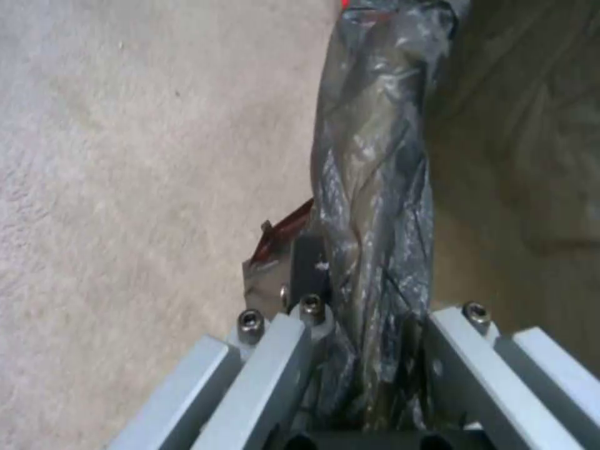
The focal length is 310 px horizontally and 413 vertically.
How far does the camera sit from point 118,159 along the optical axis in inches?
12.82

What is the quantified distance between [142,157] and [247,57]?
0.532 feet

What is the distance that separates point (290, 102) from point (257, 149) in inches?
3.01

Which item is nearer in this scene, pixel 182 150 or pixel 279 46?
pixel 182 150

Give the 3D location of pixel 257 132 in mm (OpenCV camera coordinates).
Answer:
(-51, -88, 369)

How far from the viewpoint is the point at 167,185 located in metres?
0.33

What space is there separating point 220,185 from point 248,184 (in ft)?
0.10

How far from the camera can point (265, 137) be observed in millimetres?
372

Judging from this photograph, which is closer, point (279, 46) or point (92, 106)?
point (92, 106)

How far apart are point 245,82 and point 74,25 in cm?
19.1

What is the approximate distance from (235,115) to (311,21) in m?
0.19

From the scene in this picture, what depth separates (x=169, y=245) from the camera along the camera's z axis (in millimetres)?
320

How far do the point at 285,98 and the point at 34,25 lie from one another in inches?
11.05

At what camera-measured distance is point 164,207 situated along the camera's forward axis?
0.33 meters

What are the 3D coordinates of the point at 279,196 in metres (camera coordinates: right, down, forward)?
(-0.023, -0.029, 0.361)

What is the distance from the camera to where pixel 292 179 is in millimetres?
375

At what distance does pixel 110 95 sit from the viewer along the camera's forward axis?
336 millimetres

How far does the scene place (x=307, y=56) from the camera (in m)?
0.44

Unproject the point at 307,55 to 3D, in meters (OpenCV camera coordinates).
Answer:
(0.012, -0.187, 0.436)

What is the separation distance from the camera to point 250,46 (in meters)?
0.40
